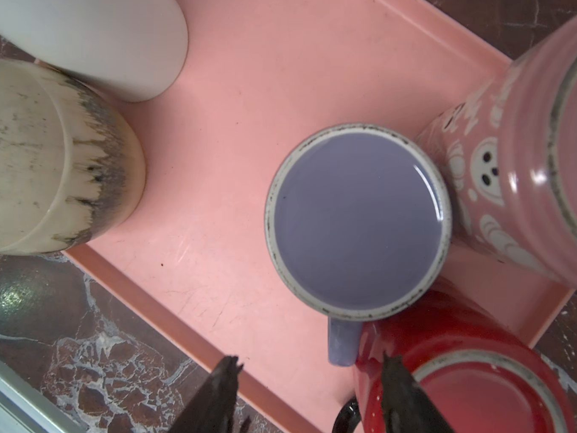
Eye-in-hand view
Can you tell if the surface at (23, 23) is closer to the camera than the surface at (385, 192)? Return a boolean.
False
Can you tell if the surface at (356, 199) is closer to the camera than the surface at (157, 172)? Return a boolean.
True
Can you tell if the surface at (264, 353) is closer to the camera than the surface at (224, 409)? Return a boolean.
False
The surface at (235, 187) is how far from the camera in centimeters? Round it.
About 21 cm
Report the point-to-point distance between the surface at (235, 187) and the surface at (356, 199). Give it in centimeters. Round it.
About 12 cm
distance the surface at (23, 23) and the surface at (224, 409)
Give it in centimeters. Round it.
About 17 cm
